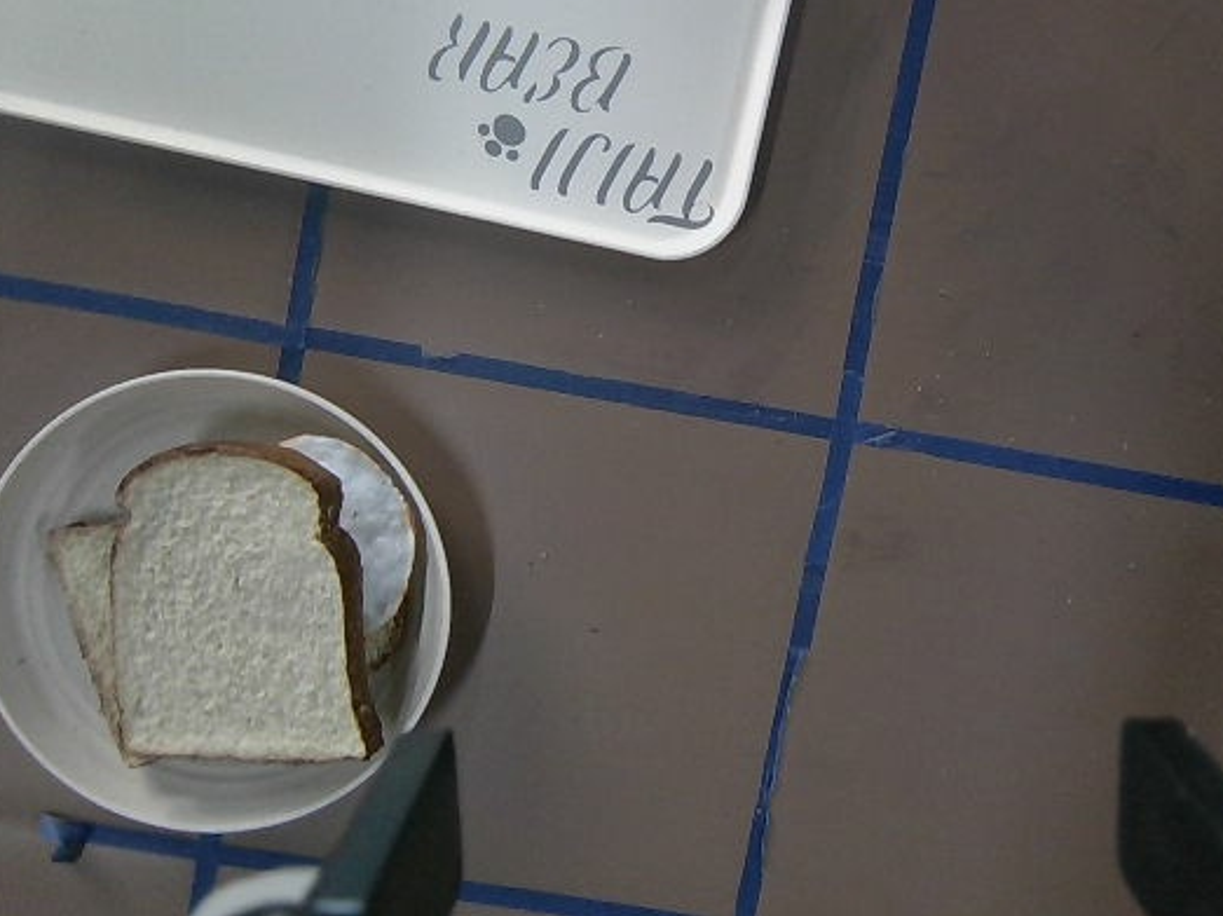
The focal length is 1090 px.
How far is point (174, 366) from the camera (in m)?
0.470
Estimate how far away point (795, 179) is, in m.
0.473
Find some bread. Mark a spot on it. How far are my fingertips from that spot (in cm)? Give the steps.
Where the fingertips would meet: at (781, 751), depth ≈ 16.0 cm
Bread: at (240, 661), depth ≈ 43.8 cm
Ahead = object depth − fingertip depth = 43.8 − 16.0 = 27.8 cm
Right of the fingertips ≈ -19.7 cm
Down from the fingertips ≈ 6.4 cm
Straight-line distance = √(ahead² + right² + down²) = √(27.8² + (-19.7)² + 6.4²) = 34.7 cm
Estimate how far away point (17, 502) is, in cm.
44.9
